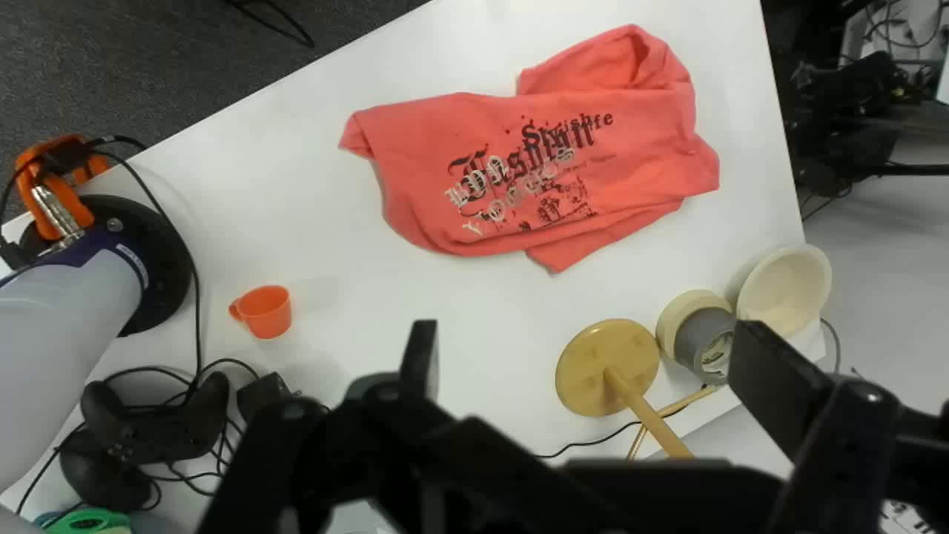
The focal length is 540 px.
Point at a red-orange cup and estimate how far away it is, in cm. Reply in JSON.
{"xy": [265, 311], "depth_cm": 62.9}
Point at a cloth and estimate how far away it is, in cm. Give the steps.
Pixel: (534, 170)
Opposite edges: (384, 216), (695, 115)
Size in pixels = sqrt((695 - 384)^2 + (216 - 115)^2) = 327 px
Real size: about 39.8 cm
Distance from the camera = focal length * real size / size in pixels = 540 * 39.8 / 327 = 65.7 cm
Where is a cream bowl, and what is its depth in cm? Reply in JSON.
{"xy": [786, 289], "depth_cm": 80.2}
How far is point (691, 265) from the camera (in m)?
0.789
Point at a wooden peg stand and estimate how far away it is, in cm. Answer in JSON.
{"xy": [608, 367], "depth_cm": 79.7}
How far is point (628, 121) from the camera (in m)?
0.660
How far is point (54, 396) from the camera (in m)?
0.380
